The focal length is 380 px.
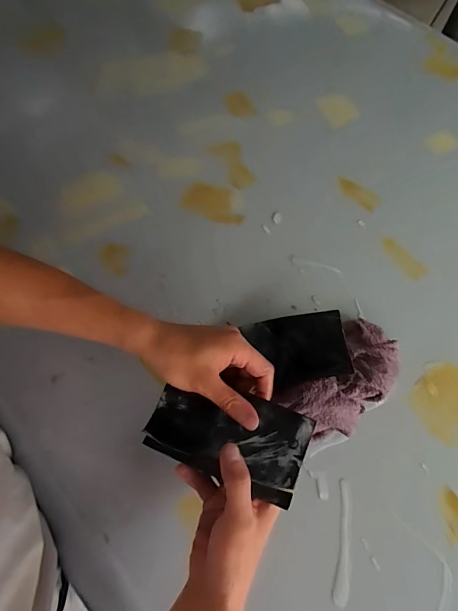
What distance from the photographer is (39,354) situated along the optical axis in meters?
0.443

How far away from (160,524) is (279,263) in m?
0.331

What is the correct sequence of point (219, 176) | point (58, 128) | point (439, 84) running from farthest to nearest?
point (58, 128) → point (439, 84) → point (219, 176)

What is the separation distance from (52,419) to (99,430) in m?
0.055

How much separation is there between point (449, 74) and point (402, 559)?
81.7 centimetres

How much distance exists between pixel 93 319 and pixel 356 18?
44.92 inches

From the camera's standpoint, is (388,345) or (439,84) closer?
(388,345)

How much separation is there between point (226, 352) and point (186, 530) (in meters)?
0.195

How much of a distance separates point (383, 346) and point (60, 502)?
0.396 metres

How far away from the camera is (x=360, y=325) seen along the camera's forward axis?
1.492ft

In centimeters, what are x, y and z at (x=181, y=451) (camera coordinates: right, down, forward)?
(-4.2, 12.9, 33.5)

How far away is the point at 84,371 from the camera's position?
452 mm

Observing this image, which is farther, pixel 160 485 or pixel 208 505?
pixel 160 485

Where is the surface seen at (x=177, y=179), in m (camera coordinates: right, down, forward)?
(-0.075, -0.182, 0.551)

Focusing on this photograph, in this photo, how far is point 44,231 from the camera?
0.500 metres

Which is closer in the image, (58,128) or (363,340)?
(363,340)

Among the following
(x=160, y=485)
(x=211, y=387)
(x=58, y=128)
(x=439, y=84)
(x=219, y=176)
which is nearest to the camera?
(x=211, y=387)

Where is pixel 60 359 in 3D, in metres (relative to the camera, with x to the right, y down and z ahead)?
(-0.198, 0.064, 0.449)

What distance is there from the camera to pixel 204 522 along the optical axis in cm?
34.7

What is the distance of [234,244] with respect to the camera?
511mm

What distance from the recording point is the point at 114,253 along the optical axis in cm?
50.5

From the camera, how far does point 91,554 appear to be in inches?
15.18

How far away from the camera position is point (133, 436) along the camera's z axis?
438 mm
